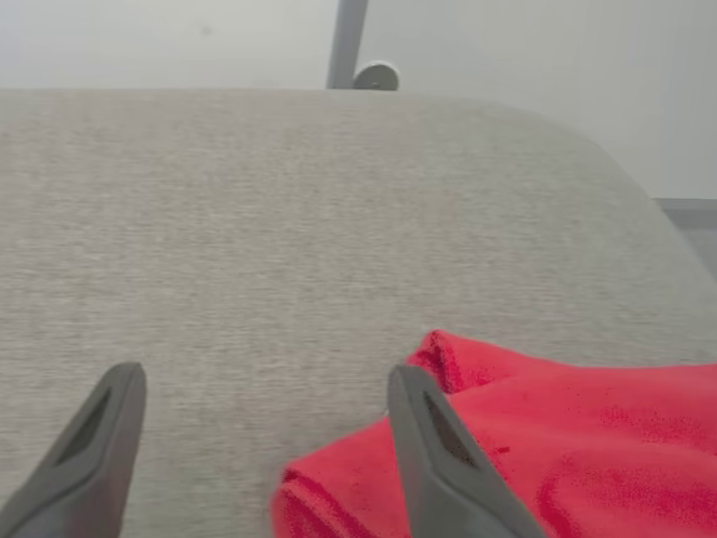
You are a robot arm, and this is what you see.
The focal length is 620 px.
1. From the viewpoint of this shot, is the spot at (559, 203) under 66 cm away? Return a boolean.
true
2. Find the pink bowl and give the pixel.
I can't find the pink bowl in this picture.
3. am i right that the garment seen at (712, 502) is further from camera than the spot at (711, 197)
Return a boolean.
false
